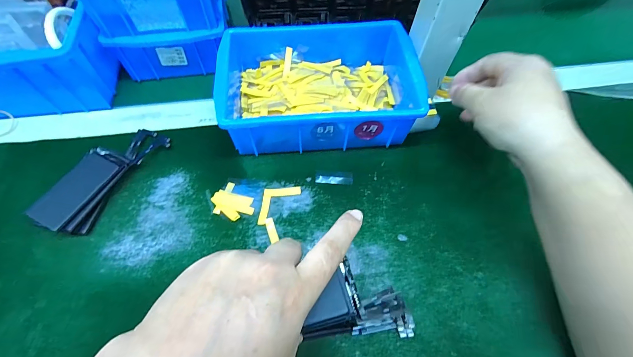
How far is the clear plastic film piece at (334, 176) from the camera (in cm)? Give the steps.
Edge pixels: (315, 176), (353, 178)
Physical size ~ 3.9 cm
Size in the image = sqrt((353 - 315)**2 + (178 - 176)**2) = 38 px
Focal length ~ 290 px
Distance = focal length * physical size / size in the image = 290 * 3.9 / 38 = 29.8 cm
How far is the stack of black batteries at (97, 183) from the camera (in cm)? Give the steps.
Edge pixels: (48, 229), (153, 131)
Physical size ~ 14.0 cm
Size in the image = sqrt((153 - 48)**2 + (229 - 131)**2) = 144 px
Distance = focal length * physical size / size in the image = 290 * 14.0 / 144 = 28.2 cm
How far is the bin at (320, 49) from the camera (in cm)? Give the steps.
Edge pixels: (213, 92), (427, 82)
Physical size ~ 23.6 cm
Size in the image = sqrt((427 - 213)**2 + (92 - 82)**2) = 214 px
Distance = focal length * physical size / size in the image = 290 * 23.6 / 214 = 32.0 cm
